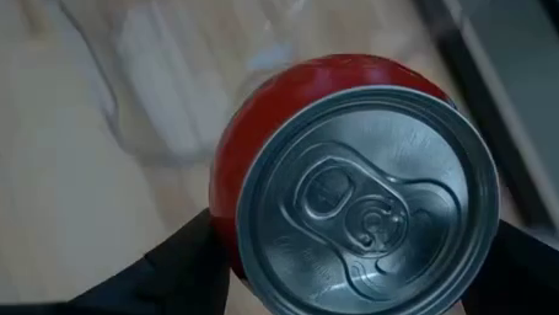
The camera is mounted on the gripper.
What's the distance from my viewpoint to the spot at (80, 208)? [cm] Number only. 31.0
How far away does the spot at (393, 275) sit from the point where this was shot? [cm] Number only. 7.9
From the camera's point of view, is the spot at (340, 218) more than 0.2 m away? No.
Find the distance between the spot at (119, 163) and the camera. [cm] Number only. 31.8
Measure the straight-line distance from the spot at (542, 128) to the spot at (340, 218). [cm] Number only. 36.1
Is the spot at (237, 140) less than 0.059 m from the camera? No.
